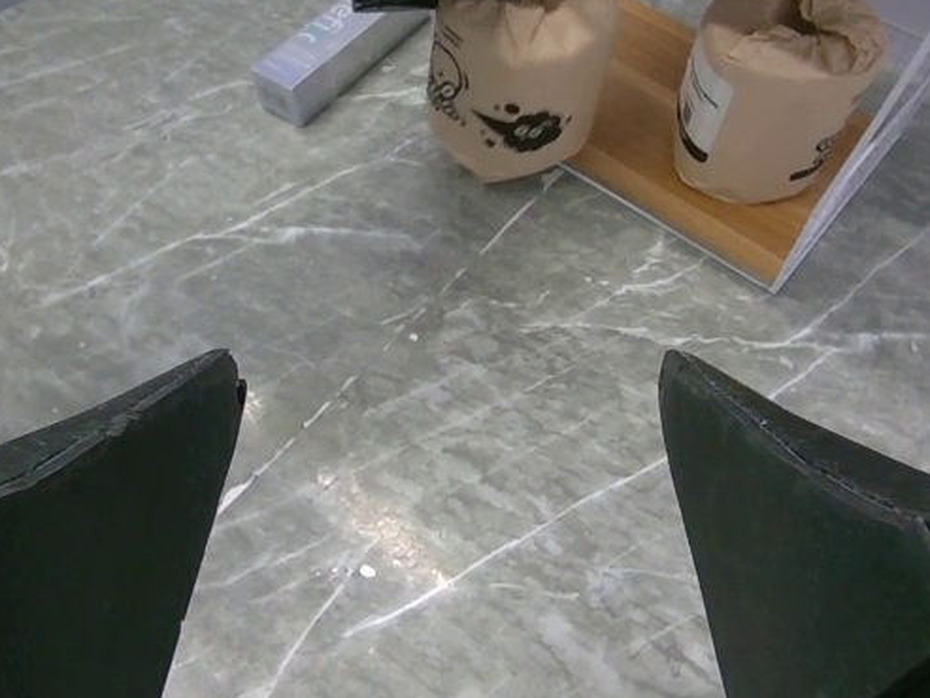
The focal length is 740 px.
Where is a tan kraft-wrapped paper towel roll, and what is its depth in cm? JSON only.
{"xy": [519, 68], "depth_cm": 43.8}
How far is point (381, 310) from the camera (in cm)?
47.9
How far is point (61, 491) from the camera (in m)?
0.087
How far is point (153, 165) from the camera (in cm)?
55.2
